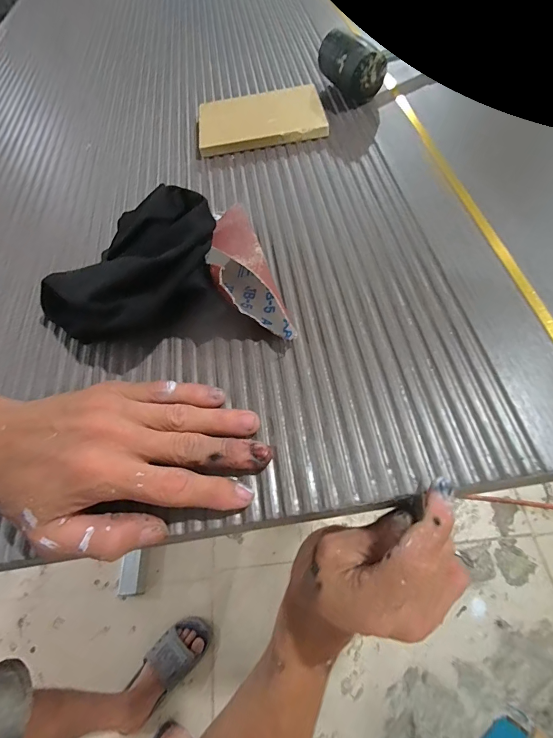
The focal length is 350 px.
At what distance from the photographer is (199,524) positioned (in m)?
0.200

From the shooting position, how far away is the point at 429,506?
0.572 feet

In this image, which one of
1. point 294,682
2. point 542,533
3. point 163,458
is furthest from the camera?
point 542,533

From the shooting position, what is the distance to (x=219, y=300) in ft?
0.804

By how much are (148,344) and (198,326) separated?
0.134ft

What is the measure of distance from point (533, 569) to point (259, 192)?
105.4 cm

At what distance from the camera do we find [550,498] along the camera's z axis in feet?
3.050

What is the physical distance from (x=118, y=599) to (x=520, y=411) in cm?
109.0

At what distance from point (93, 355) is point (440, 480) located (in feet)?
0.819

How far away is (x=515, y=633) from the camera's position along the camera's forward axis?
80.8cm

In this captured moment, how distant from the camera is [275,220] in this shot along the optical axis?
1.049ft

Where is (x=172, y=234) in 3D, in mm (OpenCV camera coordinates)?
(-70, -90, 239)

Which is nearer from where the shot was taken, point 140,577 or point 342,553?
point 342,553

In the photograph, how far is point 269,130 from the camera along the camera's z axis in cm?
38.7

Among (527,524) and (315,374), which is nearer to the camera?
(315,374)

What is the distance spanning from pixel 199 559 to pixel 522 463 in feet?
3.163

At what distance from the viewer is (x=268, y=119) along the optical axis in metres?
0.398

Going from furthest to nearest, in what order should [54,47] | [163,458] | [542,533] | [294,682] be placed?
[542,533]
[54,47]
[294,682]
[163,458]

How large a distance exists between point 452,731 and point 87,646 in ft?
2.856

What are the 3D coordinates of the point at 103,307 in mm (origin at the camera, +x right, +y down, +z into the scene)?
(-112, -40, 229)

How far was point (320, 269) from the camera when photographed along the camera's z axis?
286mm

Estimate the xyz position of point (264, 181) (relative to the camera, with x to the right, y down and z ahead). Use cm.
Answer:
(-1.2, -18.7, 35.3)

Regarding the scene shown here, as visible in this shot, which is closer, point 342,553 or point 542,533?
point 342,553
